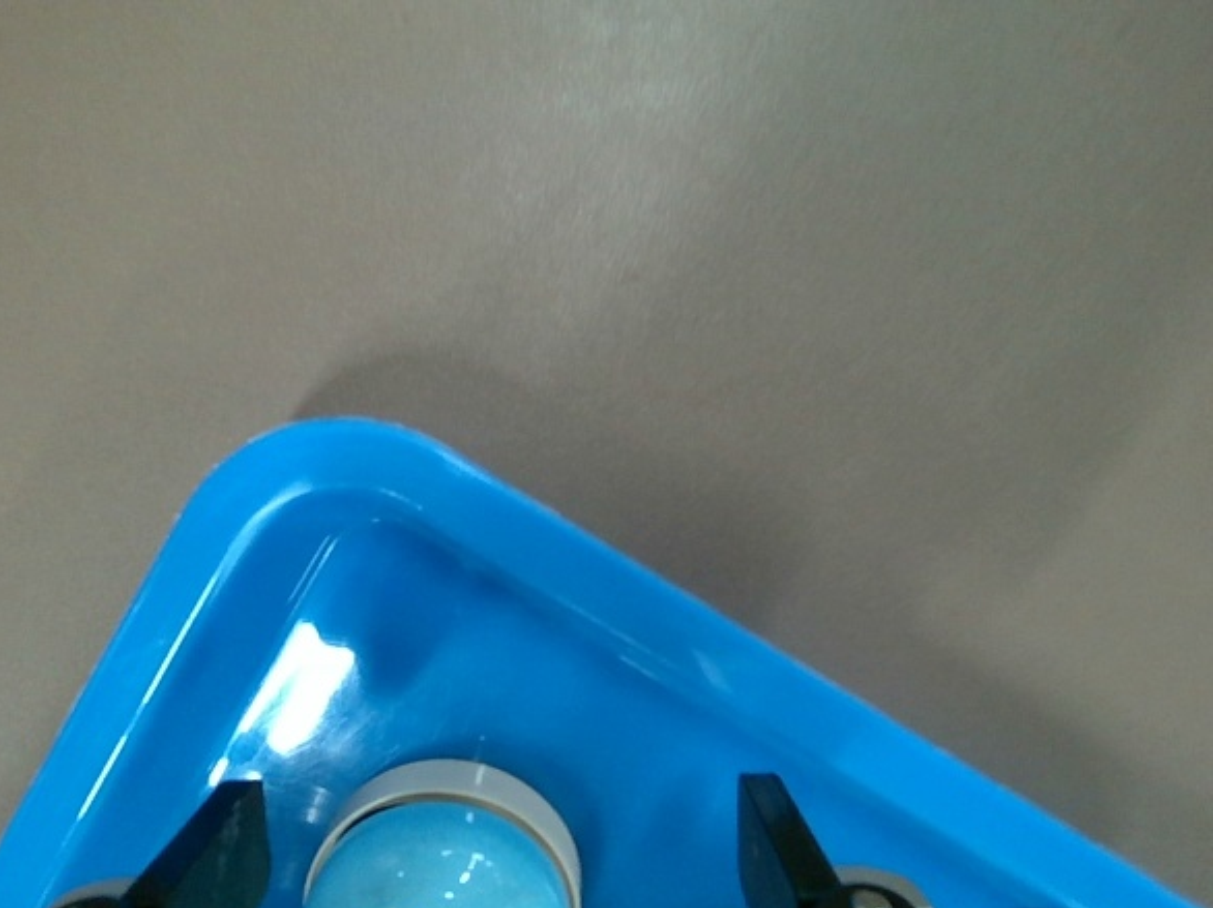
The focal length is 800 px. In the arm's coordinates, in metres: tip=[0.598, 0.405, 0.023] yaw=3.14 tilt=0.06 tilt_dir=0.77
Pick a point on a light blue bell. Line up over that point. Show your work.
Light blue bell: pixel (446, 900)
Spot straight below the gripper: (513, 732)
Gap right in the picture ≈ -0.012 m
Gap up in the picture ≈ -0.023 m
Picture right, in the arm's axes = (cos(yaw), sin(yaw)) = (cos(3.14), sin(3.14)) = (-1.000, 0.002)
Picture up, in the arm's axes = (-sin(yaw), cos(yaw)) = (-0.002, -1.000)
Move = gap right × picture right + gap up × picture up = -0.012 × (-1.000, 0.002) + (-0.023) × (-0.002, -1.000) = (0.012, 0.023) m
New position = tip + move = (0.598, 0.405) + (0.012, 0.023) = (0.610, 0.428) m
Distance to move = √(0.012² + 0.023²) = 0.026 m
Lined up before the move (within 0.02 m)? 0.026 ≥ 0.02, so no
